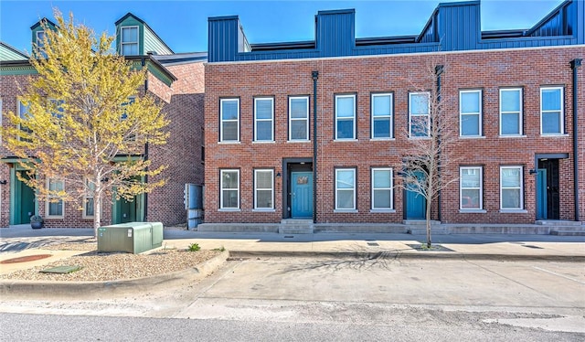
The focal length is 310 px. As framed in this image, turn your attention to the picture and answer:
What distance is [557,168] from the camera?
13109 mm

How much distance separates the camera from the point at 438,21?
13555mm

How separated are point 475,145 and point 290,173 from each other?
7908 millimetres

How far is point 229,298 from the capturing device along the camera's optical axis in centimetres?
560

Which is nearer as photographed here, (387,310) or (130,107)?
(387,310)

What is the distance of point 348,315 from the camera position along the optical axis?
488 cm

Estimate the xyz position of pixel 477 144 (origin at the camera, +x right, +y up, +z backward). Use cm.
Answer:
(765, 108, -1284)

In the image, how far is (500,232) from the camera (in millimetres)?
12266

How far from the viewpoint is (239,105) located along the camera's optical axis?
14.0 m

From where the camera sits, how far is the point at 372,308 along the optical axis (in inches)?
202

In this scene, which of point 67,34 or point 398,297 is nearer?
point 398,297

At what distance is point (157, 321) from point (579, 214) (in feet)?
51.0

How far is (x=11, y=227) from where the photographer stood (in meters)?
14.1

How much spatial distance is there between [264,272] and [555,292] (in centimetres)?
582

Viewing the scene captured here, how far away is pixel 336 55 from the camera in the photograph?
539 inches

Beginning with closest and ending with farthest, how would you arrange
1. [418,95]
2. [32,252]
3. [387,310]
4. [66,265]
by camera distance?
[387,310]
[66,265]
[32,252]
[418,95]

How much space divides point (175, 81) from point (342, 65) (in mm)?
8773

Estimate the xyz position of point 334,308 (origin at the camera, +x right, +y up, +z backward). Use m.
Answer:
(0.69, -2.28, -5.14)

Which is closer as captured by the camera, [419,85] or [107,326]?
[107,326]

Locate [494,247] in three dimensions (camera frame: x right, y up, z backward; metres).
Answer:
(6.27, -2.37, -9.62)

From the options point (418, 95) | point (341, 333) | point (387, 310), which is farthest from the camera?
point (418, 95)

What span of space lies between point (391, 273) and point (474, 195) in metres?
7.97

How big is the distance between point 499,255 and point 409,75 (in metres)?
7.92
